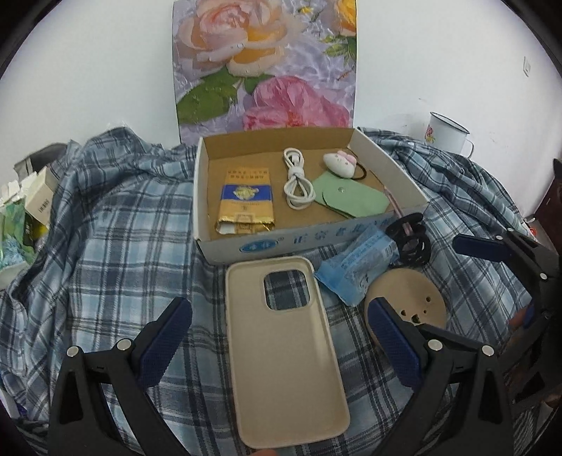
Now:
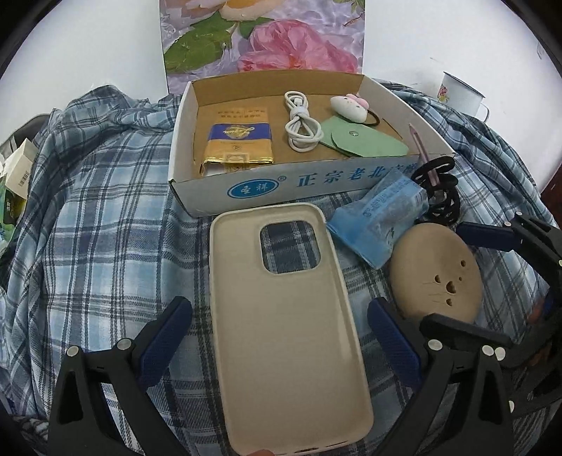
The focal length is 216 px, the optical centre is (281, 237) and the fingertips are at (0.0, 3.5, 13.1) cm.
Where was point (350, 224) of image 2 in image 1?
[331, 274]
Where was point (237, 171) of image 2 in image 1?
[246, 233]
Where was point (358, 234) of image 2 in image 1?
[338, 281]
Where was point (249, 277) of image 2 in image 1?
[255, 312]
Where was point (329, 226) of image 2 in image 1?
[316, 275]
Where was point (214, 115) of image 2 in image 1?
[224, 174]
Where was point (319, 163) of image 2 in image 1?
[309, 228]
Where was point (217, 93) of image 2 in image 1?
[225, 149]
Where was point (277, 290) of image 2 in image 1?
[277, 322]
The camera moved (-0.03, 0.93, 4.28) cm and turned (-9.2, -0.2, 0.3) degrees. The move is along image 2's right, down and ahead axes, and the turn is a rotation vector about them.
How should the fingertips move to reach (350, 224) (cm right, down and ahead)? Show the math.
Same point in image 1: (331, 274)
Lens distortion: small
With the camera's turn undone = (331, 274) rotated by (9.2, 0.2, -0.3) degrees = (331, 239)
Shift in x = 331 − 350 = -19 px
Pixels from centre = 331 − 281 = 50 px
Depth = (focal length × move right − pixels from centre × move ahead) ÷ shift = (216 × (-0.03) − 50 × 4.28) ÷ (-19) = (-6.48 − 214) ÷ (-19) = -220.48 ÷ (-19) = 11.6 cm
Right of the camera = (x − centre x) × depth ÷ focal length = (350 − 281) × 11.6 ÷ 216 = 3.7 cm
Down from the camera = (y − centre y) × depth ÷ focal length = (224 − 237) × 11.6 ÷ 216 = -0.7 cm
Offset = (right, down, depth) − fingertips = (3.7, -0.7, 11.6) − (0.0, 3.5, 13.1) = (3.7, -4.2, -1.5) cm
Between the fingers? no
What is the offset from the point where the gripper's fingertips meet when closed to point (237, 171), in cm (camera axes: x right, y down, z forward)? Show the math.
Same point in image 1: (246, 233)
Lens distortion: too large to triangulate
Depth by eye ≈ 11.1 cm
Right of the camera ≈ -2.4 cm
Down from the camera ≈ -3.5 cm
Offset = (right, down, depth) − fingertips = (-2.4, -3.5, 11.1) − (0.0, 3.5, 13.1) = (-2.4, -7.0, -2.0) cm
Between the fingers? no
